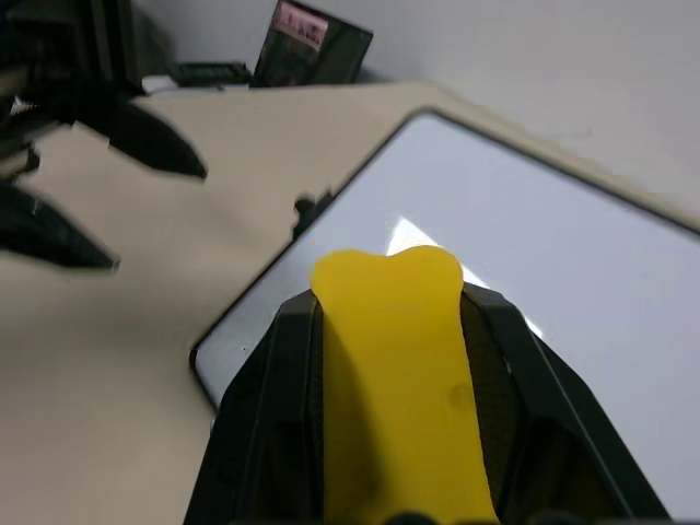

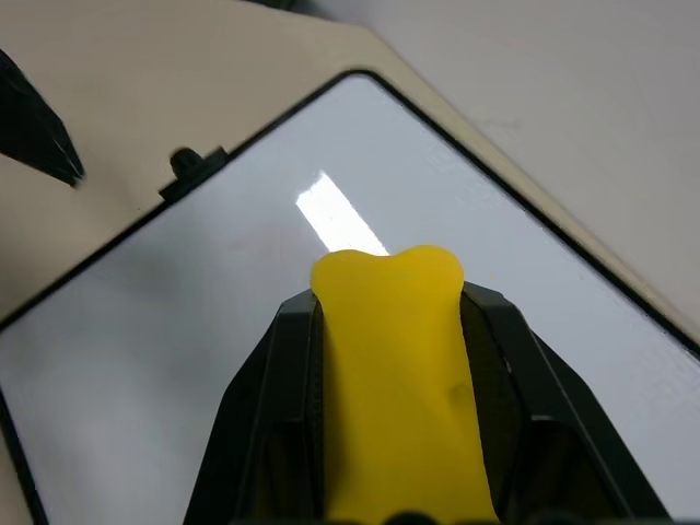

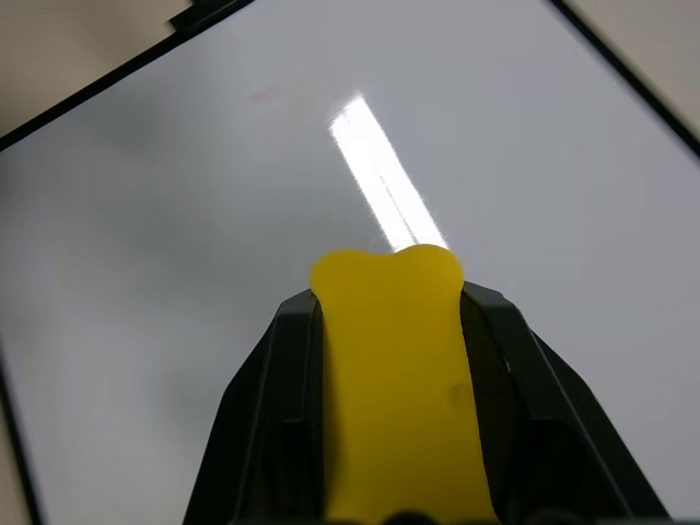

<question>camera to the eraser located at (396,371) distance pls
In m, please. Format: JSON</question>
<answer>{"result_m": 0.08}</answer>
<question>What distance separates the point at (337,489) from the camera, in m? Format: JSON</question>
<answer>{"result_m": 0.07}</answer>
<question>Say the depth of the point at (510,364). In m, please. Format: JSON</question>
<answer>{"result_m": 0.07}</answer>
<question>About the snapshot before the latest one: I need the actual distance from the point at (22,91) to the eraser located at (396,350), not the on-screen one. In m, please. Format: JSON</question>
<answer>{"result_m": 0.13}</answer>
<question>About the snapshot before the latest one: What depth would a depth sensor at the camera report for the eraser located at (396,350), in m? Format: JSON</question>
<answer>{"result_m": 0.09}</answer>
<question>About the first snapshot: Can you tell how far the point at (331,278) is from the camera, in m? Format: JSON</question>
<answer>{"result_m": 0.10}</answer>
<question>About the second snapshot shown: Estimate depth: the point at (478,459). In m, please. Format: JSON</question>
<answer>{"result_m": 0.08}</answer>
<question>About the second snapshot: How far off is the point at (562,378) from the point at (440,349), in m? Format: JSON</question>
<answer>{"result_m": 0.03}</answer>
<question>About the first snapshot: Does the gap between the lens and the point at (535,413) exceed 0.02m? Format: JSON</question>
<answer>{"result": true}</answer>
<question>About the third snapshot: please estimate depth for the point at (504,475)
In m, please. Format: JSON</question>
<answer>{"result_m": 0.07}</answer>
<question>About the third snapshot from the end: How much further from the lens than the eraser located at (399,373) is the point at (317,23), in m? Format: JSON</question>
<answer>{"result_m": 0.73}</answer>
